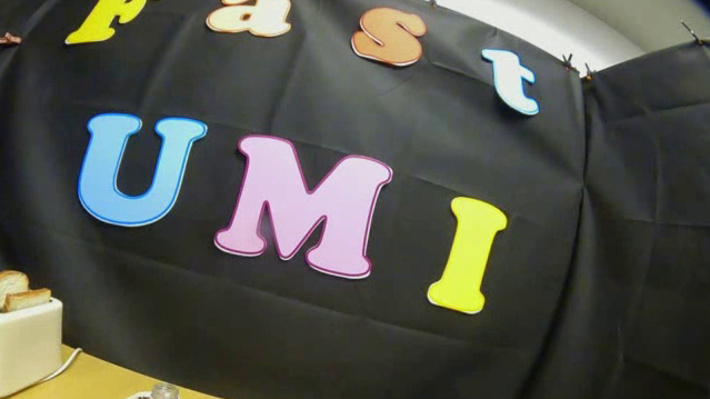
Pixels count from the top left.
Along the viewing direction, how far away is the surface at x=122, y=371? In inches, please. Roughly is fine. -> roughly 21 in
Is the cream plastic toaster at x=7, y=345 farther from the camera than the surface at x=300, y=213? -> nope
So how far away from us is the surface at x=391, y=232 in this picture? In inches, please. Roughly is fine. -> roughly 31 in
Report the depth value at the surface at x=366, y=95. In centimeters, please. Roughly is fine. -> roughly 86 cm
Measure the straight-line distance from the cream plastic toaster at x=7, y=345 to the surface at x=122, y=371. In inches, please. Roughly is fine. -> roughly 11 in
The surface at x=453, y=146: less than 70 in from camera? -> yep
